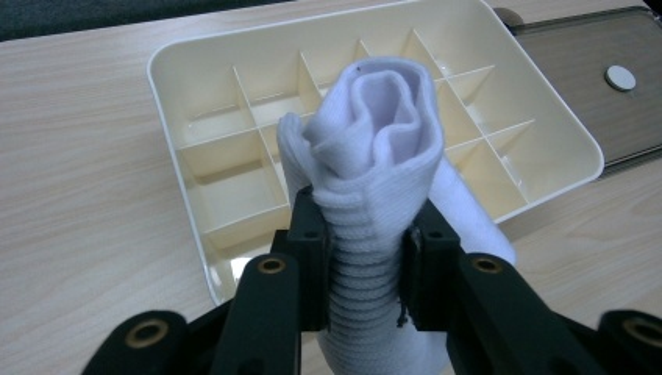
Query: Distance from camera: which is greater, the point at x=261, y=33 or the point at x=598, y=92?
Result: The point at x=598, y=92
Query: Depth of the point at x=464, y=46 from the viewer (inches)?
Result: 13.5 inches
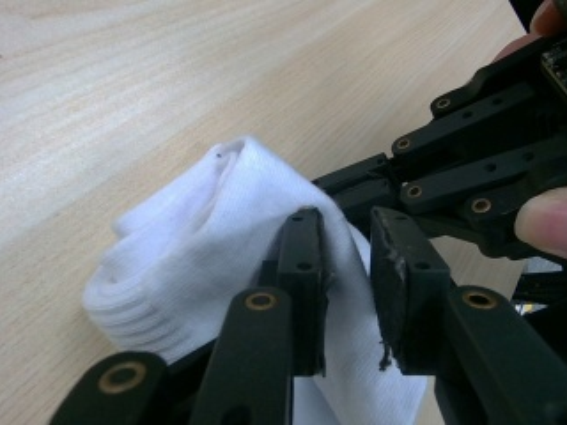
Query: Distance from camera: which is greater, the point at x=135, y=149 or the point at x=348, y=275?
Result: The point at x=135, y=149
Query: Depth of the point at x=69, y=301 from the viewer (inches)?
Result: 4.7 inches
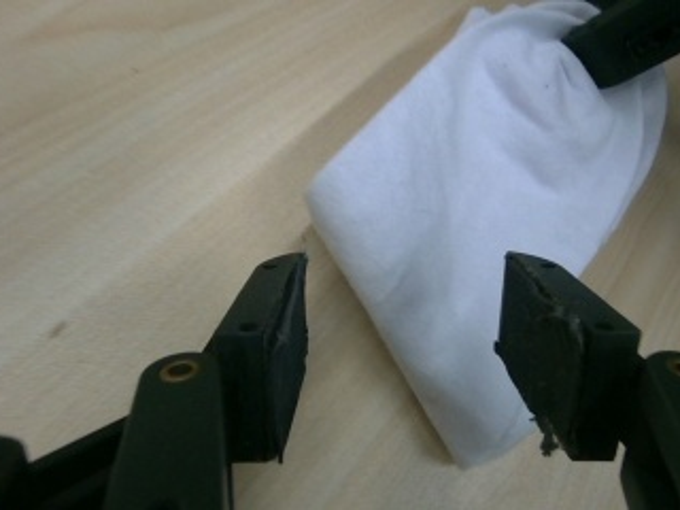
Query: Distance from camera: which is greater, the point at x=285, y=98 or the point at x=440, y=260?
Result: The point at x=285, y=98
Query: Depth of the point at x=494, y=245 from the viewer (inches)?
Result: 5.2 inches
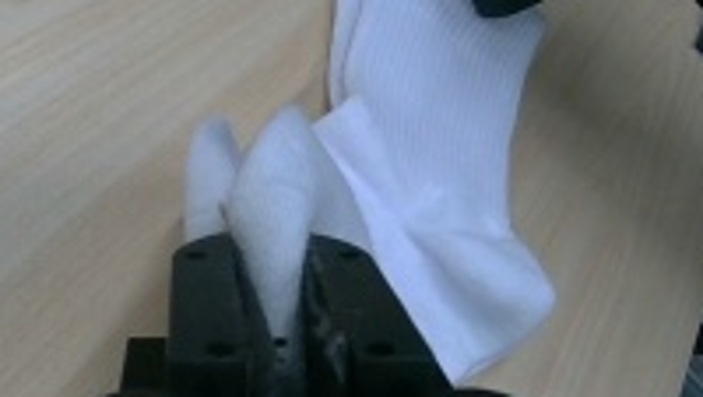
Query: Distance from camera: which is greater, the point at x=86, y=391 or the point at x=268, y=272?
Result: The point at x=86, y=391
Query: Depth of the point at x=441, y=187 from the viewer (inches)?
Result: 10.1 inches
